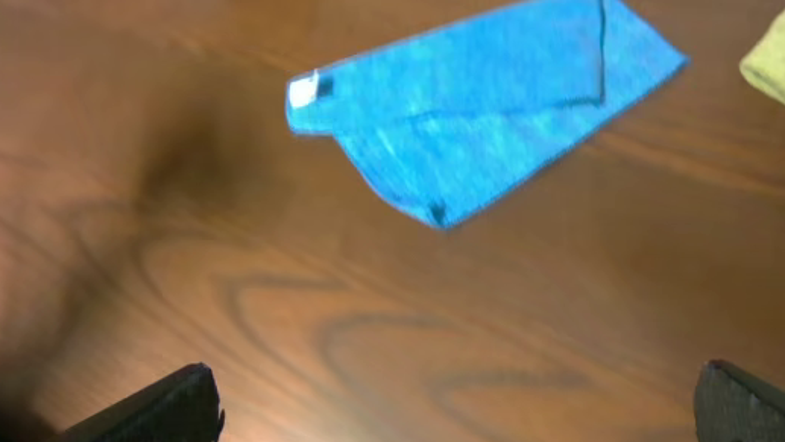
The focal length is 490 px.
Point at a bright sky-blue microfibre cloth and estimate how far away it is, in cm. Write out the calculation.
Position in the image: (451, 110)
Endpoints: (351, 159), (674, 48)
Span in pixels = sqrt((674 - 351)**2 + (159 - 48)**2) = 342 px
True span ~ 31.2 cm
Depth = focal length * true span / span in pixels = 490 * 31.2 / 342 = 44.7 cm
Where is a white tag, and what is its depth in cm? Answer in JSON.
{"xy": [304, 87], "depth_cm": 47.0}
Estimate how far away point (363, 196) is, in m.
0.430
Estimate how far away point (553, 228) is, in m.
0.391
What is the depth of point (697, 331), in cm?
34.2
